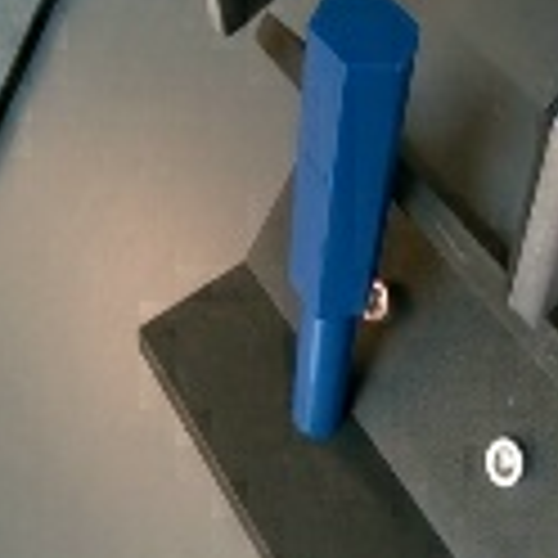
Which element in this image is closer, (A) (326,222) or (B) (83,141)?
(A) (326,222)

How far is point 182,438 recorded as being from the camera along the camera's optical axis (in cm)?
25.6

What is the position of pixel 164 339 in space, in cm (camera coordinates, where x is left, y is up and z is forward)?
(3.4, -1.4, 21.8)

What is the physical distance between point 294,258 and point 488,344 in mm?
59

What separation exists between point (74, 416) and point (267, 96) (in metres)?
0.13

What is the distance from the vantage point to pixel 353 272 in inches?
6.29

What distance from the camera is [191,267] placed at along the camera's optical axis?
26.1 cm

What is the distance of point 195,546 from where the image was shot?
9.77 inches

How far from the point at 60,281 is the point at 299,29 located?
0.432 feet

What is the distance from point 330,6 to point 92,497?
194 millimetres

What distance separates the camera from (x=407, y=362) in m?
0.20

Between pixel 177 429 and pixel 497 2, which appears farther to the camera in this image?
pixel 177 429

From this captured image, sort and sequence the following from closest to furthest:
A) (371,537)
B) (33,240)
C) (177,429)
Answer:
(371,537) < (177,429) < (33,240)

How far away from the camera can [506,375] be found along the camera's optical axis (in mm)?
184

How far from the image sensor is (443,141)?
0.21 m

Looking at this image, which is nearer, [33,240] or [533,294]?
[533,294]

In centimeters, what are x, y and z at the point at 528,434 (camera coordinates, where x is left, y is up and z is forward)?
(-6.5, -3.1, 17.9)

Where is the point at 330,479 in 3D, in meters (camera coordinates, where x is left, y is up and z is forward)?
(-0.015, -0.042, 0.197)

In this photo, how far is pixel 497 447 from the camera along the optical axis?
6.97 inches

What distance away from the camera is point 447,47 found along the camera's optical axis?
0.688ft

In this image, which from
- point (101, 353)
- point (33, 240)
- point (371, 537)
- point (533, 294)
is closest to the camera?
point (533, 294)

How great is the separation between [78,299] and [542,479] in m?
0.19

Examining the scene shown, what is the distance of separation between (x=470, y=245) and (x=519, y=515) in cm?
6.3
